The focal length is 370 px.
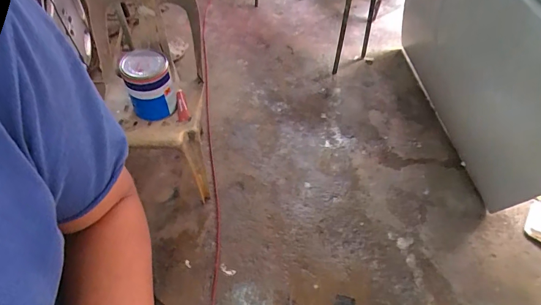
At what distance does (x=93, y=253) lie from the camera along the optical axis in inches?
13.42

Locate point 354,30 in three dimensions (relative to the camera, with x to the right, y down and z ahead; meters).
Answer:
(0.524, -0.762, 2.294)

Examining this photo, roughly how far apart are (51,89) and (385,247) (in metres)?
1.427

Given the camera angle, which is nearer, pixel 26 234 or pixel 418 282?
pixel 26 234

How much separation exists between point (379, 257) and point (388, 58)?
1470 mm

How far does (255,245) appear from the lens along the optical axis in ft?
4.798

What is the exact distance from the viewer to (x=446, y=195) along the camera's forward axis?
5.225 ft

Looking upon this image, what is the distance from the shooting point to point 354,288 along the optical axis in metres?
1.378

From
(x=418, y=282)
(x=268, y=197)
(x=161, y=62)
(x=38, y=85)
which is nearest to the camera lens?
(x=38, y=85)

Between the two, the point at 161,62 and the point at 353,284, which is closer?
the point at 161,62

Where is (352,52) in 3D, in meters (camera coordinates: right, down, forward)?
(0.490, -0.592, 2.176)

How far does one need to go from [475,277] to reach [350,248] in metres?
0.476

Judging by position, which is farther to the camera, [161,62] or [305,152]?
[305,152]

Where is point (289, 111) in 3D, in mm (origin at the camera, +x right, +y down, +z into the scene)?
(99, -212, 1876)

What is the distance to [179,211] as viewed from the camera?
159.5 cm

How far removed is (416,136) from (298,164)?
24.39 inches

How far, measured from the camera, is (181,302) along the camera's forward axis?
131.3 centimetres

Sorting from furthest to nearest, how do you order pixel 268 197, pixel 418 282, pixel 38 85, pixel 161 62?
pixel 268 197 > pixel 418 282 > pixel 161 62 > pixel 38 85

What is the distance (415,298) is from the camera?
135.1cm

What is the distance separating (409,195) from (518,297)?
1.737 feet

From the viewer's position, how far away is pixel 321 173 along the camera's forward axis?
1625 mm

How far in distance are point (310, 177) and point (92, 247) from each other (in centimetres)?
131.1

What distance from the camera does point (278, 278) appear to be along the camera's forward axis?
4.548ft
